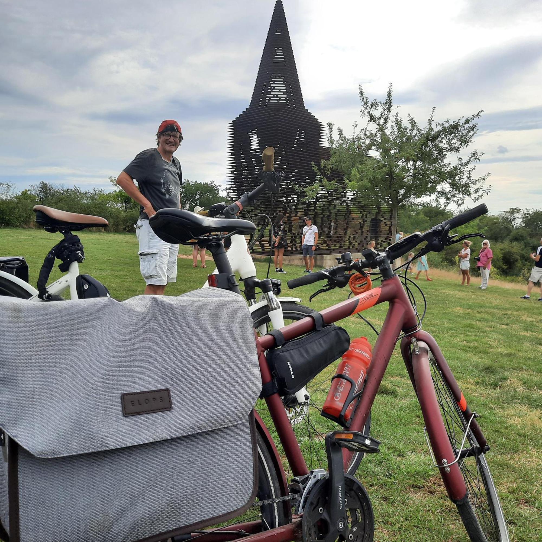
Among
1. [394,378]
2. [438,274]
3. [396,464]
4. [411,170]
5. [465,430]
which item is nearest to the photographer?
[465,430]

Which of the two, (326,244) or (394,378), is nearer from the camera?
(394,378)

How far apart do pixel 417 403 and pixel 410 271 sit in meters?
16.4

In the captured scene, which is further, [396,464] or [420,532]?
[396,464]

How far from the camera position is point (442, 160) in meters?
21.1

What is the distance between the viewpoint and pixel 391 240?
23.7 meters

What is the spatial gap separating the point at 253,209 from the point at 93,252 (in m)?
7.68

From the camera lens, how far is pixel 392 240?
76.4 ft

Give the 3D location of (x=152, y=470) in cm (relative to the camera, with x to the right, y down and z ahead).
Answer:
(-33, 55, 123)

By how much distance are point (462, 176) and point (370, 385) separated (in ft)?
71.0

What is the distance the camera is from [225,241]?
11.0ft

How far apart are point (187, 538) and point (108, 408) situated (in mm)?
674

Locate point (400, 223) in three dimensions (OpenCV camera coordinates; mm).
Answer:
(8900, -3290, 30938)

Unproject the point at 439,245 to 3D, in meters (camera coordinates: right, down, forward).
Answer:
(0.70, -0.11, 1.86)

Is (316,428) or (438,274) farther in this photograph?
(438,274)

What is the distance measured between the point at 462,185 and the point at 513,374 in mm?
17866

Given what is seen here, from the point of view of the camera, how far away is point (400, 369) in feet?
16.1

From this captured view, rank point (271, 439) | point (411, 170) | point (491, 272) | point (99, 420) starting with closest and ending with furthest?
point (99, 420) → point (271, 439) → point (411, 170) → point (491, 272)

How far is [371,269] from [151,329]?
1084 millimetres

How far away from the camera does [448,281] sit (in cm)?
1842

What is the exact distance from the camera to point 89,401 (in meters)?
1.16

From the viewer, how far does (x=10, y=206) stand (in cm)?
2555

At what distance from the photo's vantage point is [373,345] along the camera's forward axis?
6.63 ft
